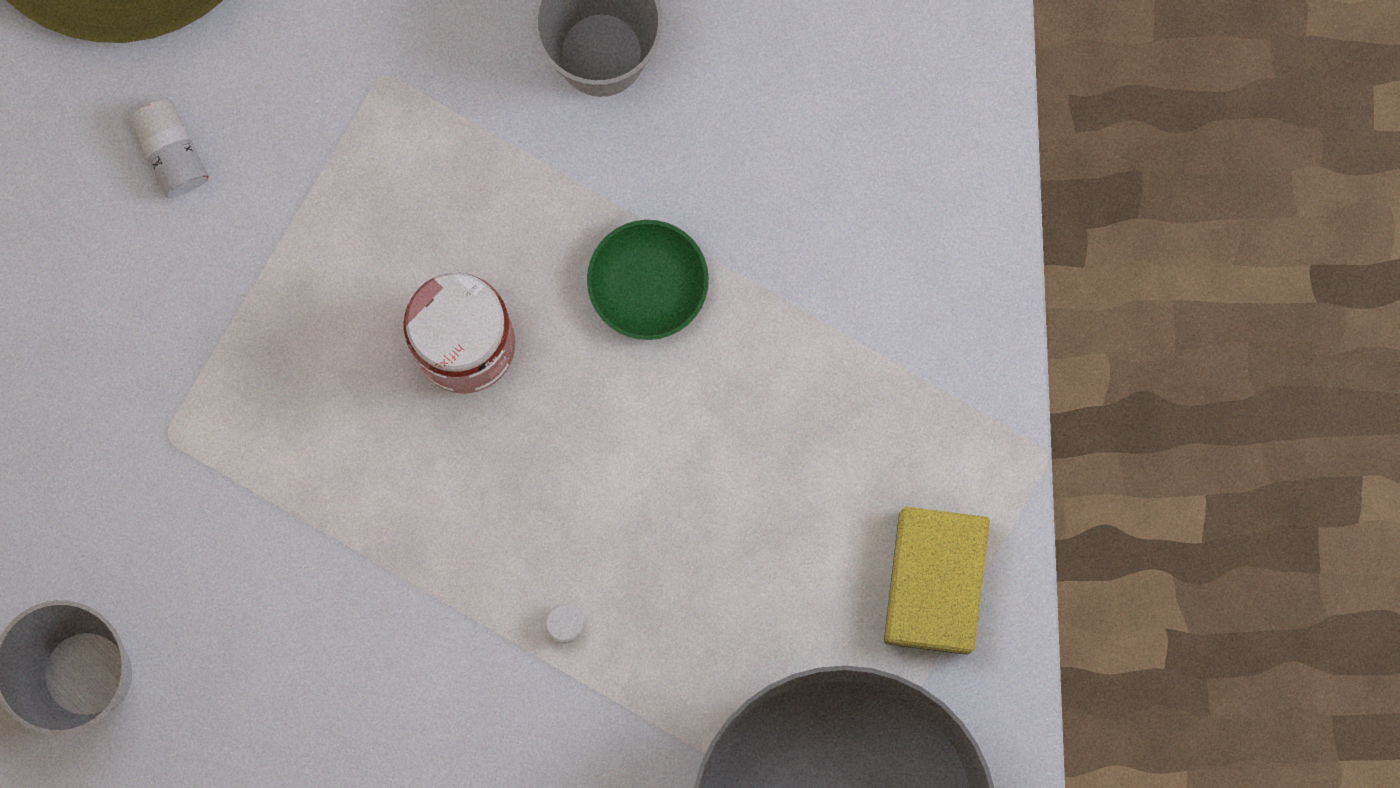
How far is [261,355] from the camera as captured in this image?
2370 millimetres

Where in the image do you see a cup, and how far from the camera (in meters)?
(62,667), 2.339 meters

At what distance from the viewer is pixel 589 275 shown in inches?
92.80

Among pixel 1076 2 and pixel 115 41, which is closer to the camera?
pixel 115 41

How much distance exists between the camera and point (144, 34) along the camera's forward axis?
93.54 inches

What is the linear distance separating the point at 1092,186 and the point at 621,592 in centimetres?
85.9

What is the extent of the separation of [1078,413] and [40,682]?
1.056 m

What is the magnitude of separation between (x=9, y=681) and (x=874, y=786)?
0.585 metres

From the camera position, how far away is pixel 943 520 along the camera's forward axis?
7.613ft

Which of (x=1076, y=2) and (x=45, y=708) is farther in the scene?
(x=1076, y=2)

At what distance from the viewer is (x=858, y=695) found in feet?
7.672

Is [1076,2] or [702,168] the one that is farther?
[1076,2]

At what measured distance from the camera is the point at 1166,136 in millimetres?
3044

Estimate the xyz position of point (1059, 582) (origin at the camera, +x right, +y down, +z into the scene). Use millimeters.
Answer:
(315, 165, 2994)

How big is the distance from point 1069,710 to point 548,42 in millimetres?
928

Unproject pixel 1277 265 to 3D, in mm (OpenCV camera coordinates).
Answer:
(512, -114, 3030)

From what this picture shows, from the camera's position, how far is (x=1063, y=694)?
2982mm

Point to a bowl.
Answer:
[647,279]

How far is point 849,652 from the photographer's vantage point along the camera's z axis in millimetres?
2346
